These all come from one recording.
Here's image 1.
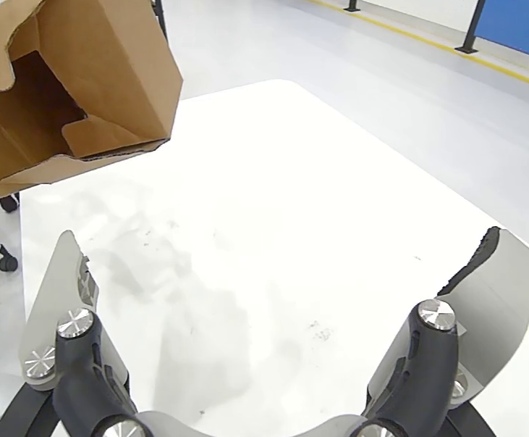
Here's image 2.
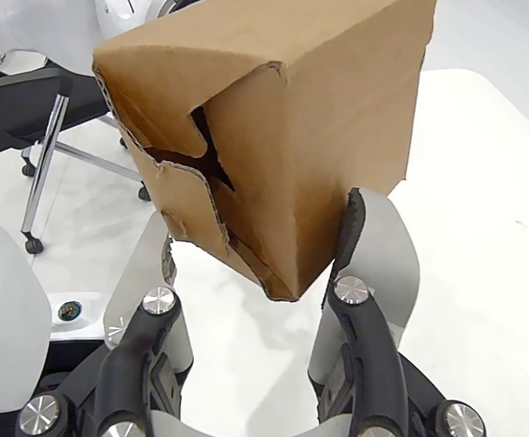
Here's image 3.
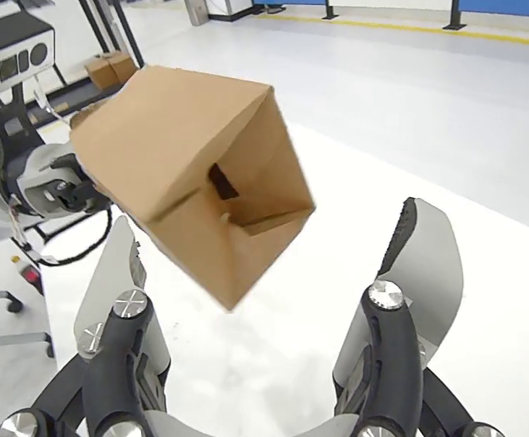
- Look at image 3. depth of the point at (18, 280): 5 feet.
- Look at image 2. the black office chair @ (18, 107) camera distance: 3 feet.
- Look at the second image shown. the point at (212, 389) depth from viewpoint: 1 foot.
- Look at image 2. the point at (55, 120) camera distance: 3 feet.
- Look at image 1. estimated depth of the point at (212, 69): 8 feet.
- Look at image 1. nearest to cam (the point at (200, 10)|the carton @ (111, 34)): The carton @ (111, 34).
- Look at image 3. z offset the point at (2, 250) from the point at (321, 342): 5 feet.
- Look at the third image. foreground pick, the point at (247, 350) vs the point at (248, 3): The point at (247, 350).
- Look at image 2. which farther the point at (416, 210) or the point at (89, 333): The point at (89, 333).
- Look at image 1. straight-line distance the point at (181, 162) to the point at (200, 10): 12 feet.
